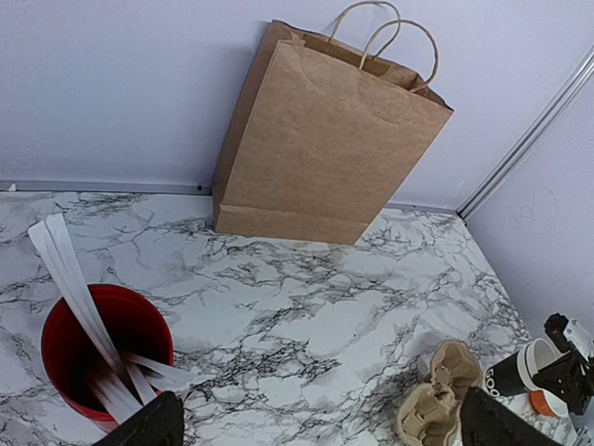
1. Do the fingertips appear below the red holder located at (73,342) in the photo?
Yes.
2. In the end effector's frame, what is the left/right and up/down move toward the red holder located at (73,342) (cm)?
22.0 centimeters to the left, 9.1 centimeters down.
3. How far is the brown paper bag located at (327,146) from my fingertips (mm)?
362 millimeters.
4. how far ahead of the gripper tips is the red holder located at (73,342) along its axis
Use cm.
10.8 centimeters.
